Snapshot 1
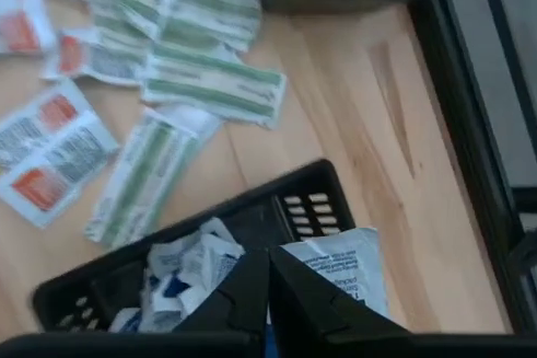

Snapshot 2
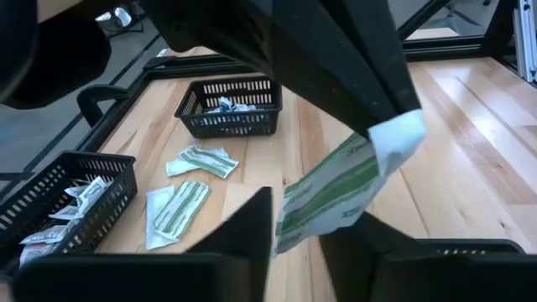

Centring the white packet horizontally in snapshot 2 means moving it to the right.
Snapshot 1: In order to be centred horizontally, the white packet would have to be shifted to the right.
